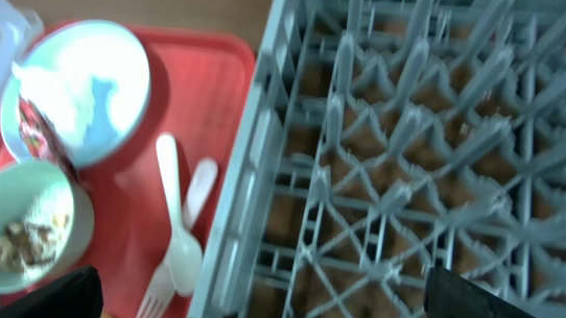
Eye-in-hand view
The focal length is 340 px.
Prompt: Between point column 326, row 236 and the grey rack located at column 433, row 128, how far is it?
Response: 13.0cm

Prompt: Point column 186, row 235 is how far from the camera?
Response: 29.7cm

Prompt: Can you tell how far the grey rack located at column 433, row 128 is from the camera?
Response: 29.7cm

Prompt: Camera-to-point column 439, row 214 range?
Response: 28.9cm

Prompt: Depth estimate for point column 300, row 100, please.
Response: 33.1cm

